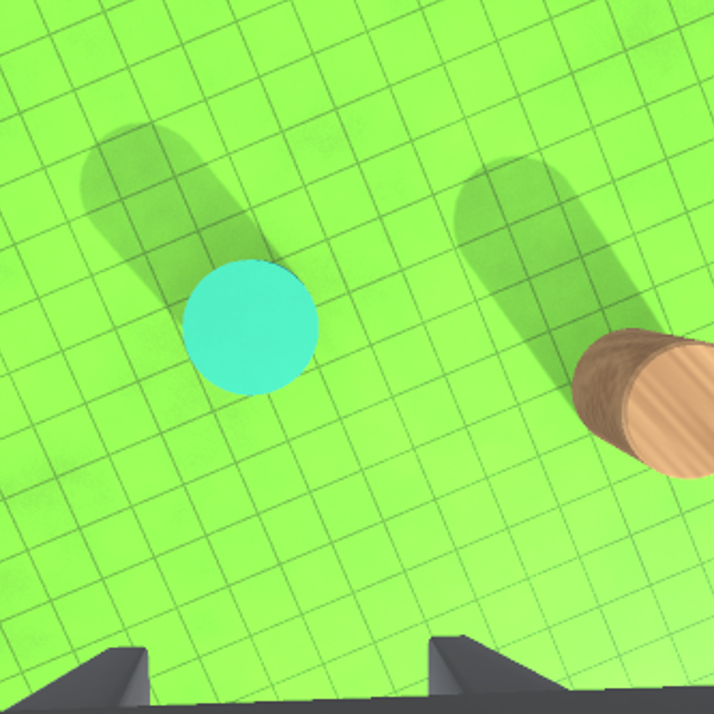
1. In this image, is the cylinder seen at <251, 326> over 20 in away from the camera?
No
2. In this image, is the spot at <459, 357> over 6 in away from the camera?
Yes
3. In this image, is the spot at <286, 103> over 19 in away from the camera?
No
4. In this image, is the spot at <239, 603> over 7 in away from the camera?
Yes
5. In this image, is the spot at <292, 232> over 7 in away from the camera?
Yes
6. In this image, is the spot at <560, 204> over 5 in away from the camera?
Yes
